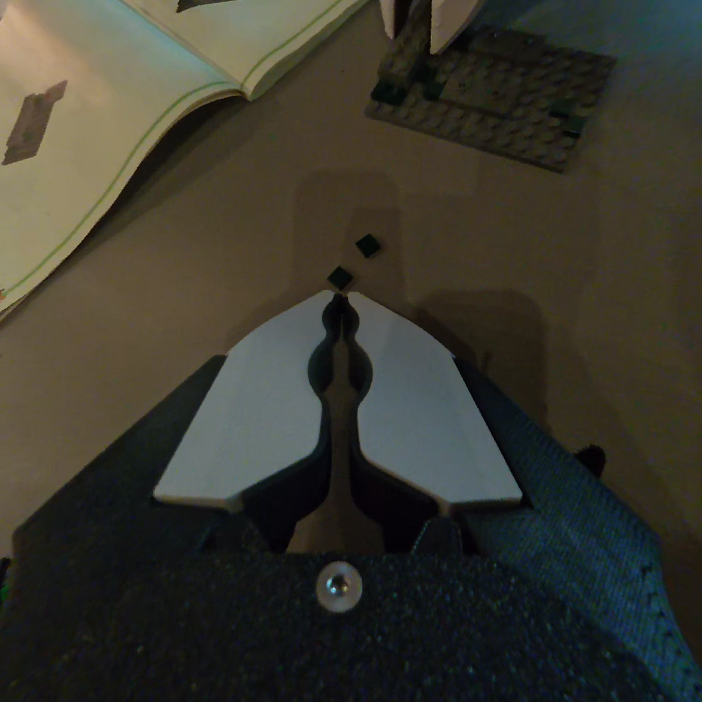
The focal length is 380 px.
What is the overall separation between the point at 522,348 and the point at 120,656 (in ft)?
0.463

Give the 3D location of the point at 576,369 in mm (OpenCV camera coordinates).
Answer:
(82, 6, 142)

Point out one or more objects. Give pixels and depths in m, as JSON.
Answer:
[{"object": "baseplate", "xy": [507, 97], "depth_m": 0.169}, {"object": "tabletop", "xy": [630, 310], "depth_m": 0.144}]

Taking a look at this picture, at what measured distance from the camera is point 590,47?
173 millimetres

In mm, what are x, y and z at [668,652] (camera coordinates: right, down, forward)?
(39, 37, 51)

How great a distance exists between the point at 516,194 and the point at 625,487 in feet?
0.387

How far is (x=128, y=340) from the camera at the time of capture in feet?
0.584

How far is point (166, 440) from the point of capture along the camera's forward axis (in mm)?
74

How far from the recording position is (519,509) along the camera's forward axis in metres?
0.066

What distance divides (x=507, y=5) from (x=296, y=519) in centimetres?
25.6

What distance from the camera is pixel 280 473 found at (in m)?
0.069

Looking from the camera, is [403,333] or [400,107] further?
[400,107]

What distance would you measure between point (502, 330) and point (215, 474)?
120mm

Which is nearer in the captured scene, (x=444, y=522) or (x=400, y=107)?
(x=444, y=522)

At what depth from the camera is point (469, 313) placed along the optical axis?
6.05 inches

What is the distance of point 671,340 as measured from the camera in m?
0.139

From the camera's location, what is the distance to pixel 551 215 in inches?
6.19

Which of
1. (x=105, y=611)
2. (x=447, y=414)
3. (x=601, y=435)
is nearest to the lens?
(x=105, y=611)
